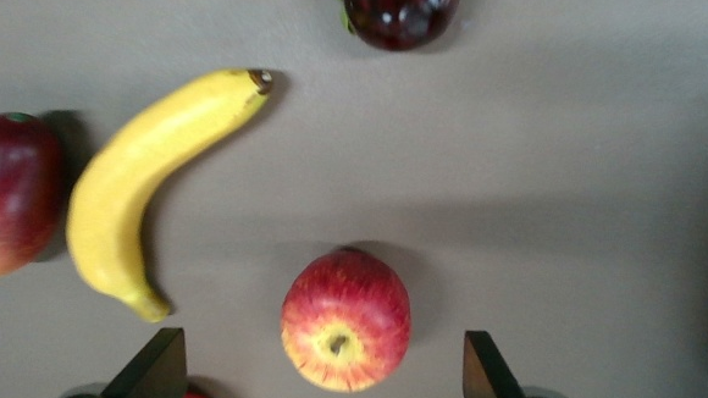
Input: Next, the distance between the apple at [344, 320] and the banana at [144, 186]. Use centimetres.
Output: 14.4
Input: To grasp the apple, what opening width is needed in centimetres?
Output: 7.0
